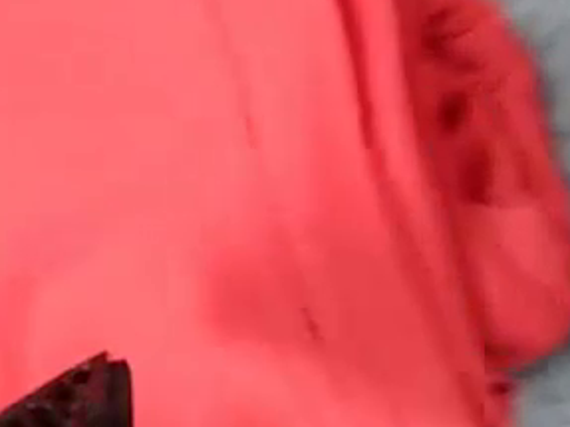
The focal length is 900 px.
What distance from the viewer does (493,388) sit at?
0.526 feet

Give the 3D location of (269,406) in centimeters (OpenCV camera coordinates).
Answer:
(-0.3, 3.6, 16.7)

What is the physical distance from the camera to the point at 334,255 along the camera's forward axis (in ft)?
0.522

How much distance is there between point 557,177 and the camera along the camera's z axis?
156 mm

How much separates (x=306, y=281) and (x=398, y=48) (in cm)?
4.2

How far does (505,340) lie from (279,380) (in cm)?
4.0

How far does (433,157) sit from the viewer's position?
0.157 metres

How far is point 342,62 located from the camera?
153 millimetres

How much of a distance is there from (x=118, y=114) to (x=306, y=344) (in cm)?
5.5

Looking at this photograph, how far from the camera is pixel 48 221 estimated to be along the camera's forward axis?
0.559 feet

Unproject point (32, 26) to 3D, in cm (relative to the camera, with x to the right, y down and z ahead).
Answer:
(-4.7, -3.5, 16.6)

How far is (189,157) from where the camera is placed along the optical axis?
0.164 m

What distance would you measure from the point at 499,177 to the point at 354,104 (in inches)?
1.07

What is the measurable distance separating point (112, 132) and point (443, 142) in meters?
0.059

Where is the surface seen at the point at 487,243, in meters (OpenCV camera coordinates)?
(0.034, 0.005, 0.158)

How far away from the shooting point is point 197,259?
0.546 feet

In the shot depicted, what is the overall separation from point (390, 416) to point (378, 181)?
0.042 m

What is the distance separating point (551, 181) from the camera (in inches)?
6.14
